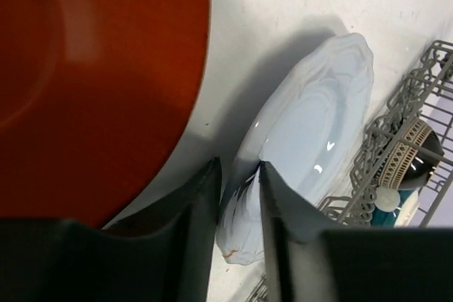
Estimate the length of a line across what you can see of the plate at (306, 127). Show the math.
True span ≈ 14.6 cm
Edges: (234, 262), (356, 34)
Apparent span = √((356 - 234)² + (262 - 34)²) = 259 px
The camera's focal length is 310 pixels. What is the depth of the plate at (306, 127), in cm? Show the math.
Depth = focal length × true span / apparent span = 310 × 14.6 / 259 = 17.5 cm
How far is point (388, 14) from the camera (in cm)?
23.5
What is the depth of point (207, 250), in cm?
11.8
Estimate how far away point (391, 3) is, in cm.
23.0
